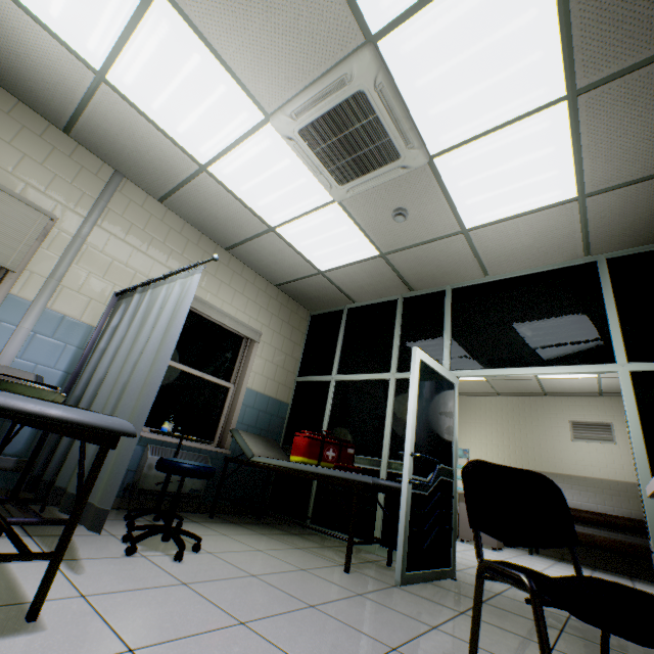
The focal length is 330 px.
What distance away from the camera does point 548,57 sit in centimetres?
208

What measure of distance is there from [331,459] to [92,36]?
13.8ft

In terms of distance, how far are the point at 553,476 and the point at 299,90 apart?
8.55m

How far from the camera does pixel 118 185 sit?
11.8 feet

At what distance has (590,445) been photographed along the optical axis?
6965mm

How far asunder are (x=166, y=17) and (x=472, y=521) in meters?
3.48

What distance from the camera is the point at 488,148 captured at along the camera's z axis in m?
2.67

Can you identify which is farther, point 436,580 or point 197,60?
point 436,580

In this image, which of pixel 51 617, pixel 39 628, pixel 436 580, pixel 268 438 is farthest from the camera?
pixel 268 438

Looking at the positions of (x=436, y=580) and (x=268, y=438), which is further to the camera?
(x=268, y=438)

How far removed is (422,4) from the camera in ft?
6.46

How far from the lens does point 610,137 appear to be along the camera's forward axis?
244cm

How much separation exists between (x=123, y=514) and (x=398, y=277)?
4056 millimetres

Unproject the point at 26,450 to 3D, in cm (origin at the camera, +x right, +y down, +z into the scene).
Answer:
(-258, 106, 280)

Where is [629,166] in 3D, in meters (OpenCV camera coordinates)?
(2.41, -1.28, 2.60)

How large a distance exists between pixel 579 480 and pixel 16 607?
8793mm

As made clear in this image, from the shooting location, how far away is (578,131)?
2.45 metres

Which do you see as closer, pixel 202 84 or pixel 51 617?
pixel 51 617

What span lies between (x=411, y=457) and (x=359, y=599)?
1.13 metres

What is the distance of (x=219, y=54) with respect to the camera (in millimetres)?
2412

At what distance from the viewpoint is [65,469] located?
2156 millimetres

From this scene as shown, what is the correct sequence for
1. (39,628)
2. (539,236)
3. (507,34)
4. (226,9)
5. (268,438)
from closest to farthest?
(39,628)
(507,34)
(226,9)
(539,236)
(268,438)

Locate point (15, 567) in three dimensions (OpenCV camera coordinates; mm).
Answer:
(-1502, 1161, 1578)
